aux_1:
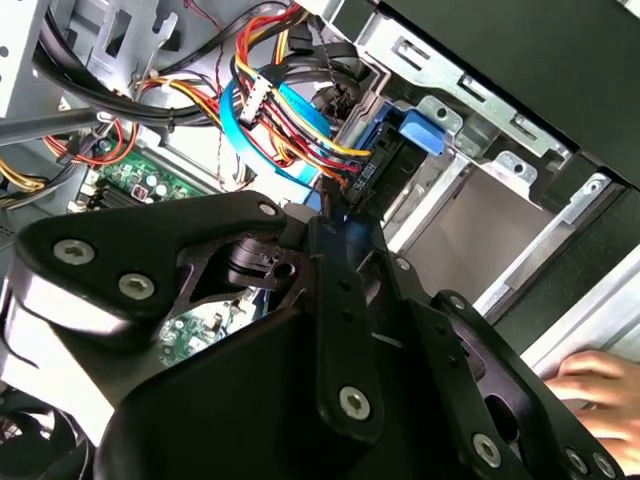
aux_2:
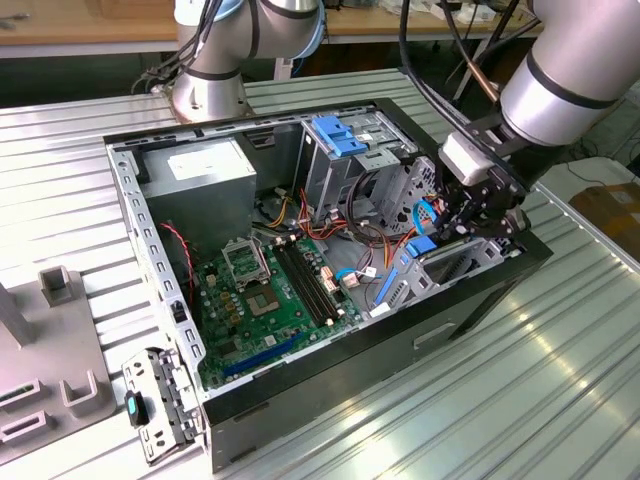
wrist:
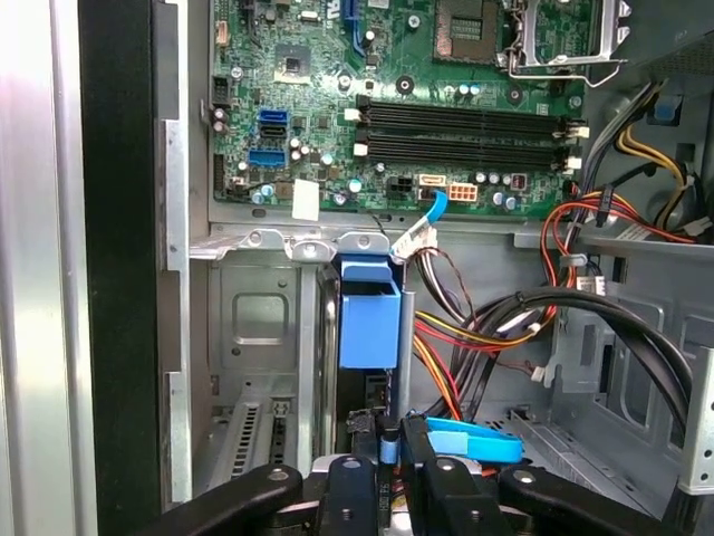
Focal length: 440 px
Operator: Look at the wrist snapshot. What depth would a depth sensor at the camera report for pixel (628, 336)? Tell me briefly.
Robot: Estimated at 0.231 meters.
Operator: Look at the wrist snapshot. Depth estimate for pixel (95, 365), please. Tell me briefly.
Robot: 0.130 meters or so.
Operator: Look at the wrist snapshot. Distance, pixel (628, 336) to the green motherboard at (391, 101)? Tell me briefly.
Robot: Just about 0.197 meters.
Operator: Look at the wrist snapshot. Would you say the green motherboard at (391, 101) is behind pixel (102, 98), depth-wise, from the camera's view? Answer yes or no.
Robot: Yes
